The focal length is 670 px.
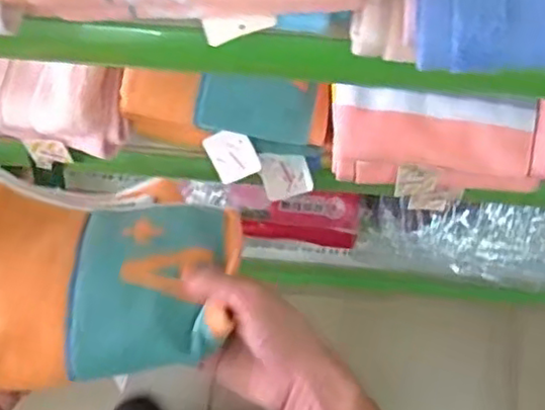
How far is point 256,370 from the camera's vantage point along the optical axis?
1.527ft

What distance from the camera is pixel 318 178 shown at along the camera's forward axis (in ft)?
2.169

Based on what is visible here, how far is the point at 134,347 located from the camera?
1.500 feet

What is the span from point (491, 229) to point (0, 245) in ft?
2.102

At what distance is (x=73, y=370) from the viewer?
0.451m

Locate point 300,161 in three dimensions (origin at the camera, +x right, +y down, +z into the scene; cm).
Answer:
(3.0, -4.5, 67.4)

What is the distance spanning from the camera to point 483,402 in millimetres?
1328

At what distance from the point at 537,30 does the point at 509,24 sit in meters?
0.014

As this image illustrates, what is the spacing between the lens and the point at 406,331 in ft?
4.613

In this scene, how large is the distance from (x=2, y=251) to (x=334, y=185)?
0.312m

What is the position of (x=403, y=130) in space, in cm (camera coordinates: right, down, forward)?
(11.5, -6.5, 56.8)

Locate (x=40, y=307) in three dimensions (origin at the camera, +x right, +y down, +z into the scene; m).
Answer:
(-0.153, 0.067, 0.458)

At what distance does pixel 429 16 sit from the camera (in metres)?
0.313

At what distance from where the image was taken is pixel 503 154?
561 mm

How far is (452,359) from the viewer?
1.367 m
